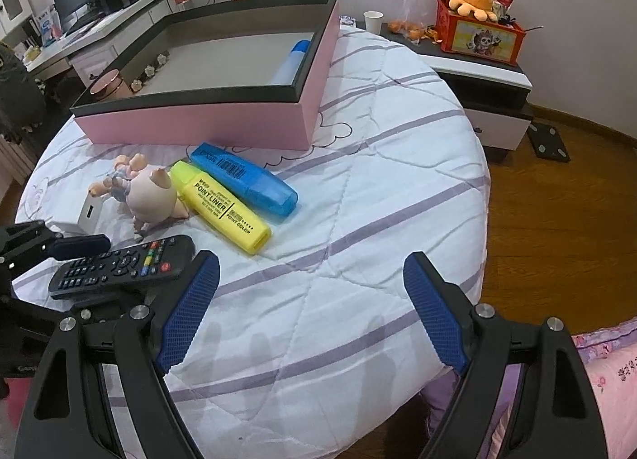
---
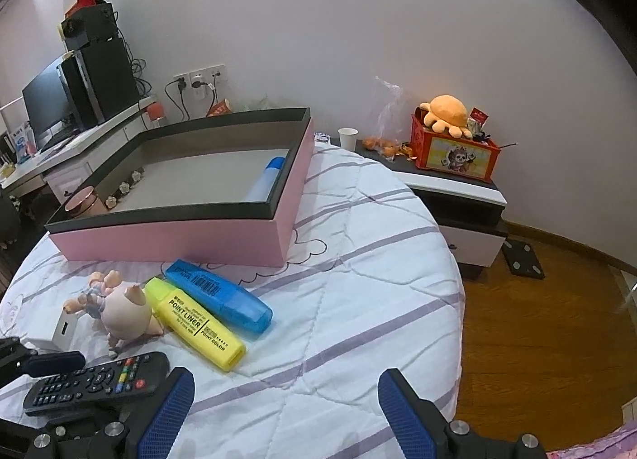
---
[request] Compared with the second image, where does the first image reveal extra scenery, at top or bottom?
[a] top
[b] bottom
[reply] b
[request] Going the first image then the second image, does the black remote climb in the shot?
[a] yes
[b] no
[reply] b
